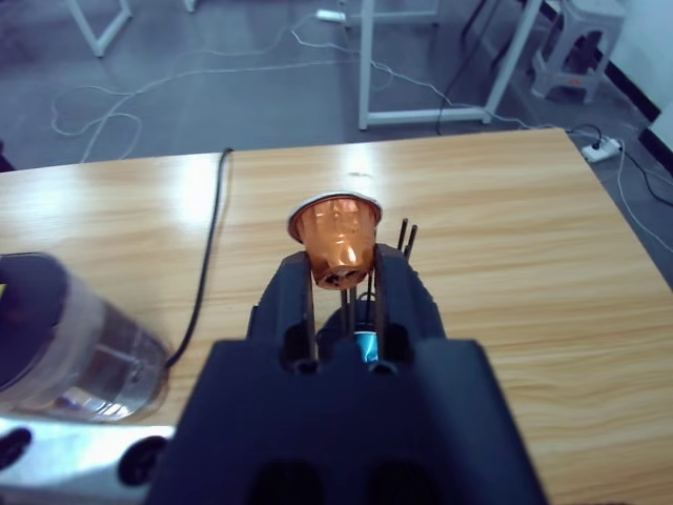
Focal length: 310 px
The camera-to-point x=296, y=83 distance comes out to 2.0 m.
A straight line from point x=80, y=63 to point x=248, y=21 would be 1.3 m long.
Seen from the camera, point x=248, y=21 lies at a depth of 2.5 m.
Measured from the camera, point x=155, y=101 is 1.9 m away.
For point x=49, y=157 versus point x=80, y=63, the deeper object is point x=80, y=63.
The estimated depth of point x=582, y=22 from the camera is 1.5 m.
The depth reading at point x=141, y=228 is 0.4 m.
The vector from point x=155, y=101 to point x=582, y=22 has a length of 2.4 m.
